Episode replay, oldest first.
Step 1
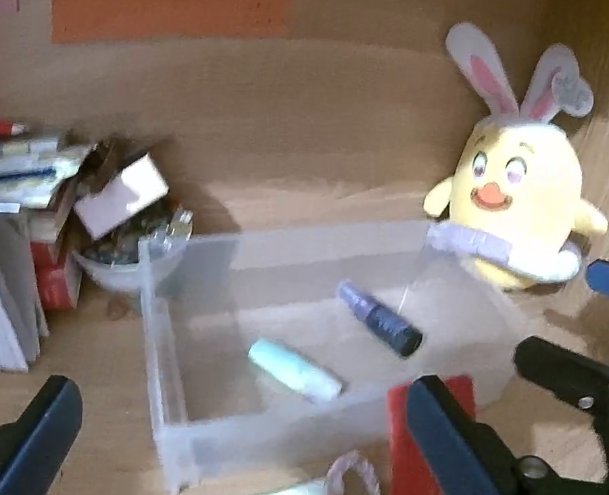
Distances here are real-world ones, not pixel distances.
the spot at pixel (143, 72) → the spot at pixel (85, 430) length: 293 mm
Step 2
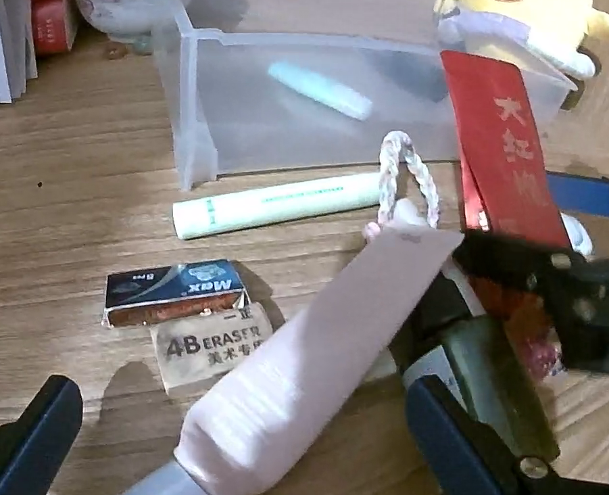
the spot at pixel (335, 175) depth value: 217 mm
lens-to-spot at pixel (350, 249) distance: 185 mm
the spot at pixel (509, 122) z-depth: 180 mm
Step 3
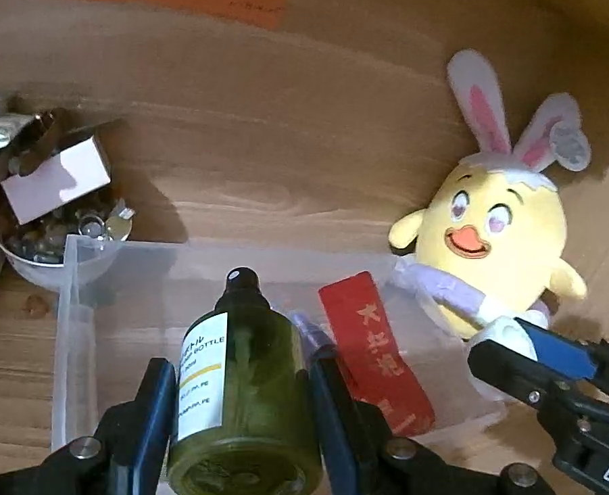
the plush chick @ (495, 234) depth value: 342 mm
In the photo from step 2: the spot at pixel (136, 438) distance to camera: 113 mm
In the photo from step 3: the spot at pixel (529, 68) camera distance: 387 mm
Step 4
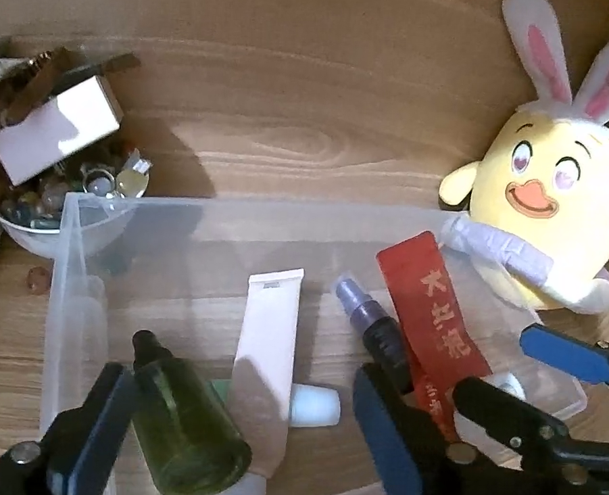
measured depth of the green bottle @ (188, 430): 142 mm
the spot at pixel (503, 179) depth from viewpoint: 323 mm
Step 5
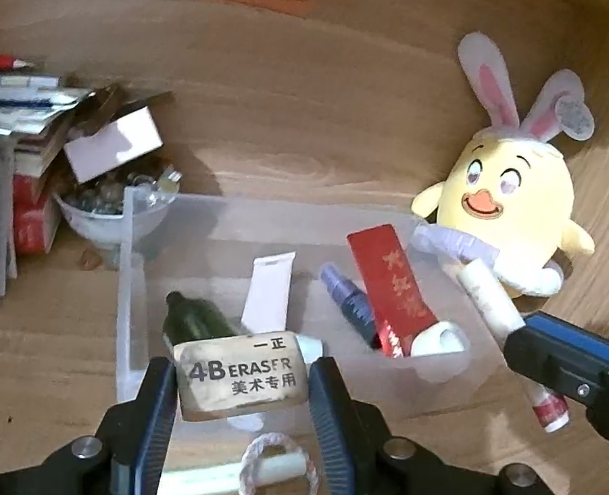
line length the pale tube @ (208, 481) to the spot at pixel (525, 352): 164 mm
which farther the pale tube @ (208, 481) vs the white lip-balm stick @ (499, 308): the pale tube
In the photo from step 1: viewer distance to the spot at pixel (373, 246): 363 mm
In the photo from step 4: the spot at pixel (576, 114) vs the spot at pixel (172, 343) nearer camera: the spot at pixel (172, 343)
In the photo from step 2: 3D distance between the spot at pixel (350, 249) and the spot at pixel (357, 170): 58 mm
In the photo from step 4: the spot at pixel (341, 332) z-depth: 271 mm
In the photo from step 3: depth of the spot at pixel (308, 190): 402 mm
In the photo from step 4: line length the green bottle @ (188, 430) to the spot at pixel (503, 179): 308 mm
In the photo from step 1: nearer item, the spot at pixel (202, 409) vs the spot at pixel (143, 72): the spot at pixel (202, 409)
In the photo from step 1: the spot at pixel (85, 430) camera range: 231 mm
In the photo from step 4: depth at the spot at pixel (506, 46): 315 mm
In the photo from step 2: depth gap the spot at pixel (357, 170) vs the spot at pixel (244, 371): 110 mm
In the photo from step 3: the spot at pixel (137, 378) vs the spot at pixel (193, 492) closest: the spot at pixel (193, 492)
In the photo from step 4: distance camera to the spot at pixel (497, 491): 67 mm
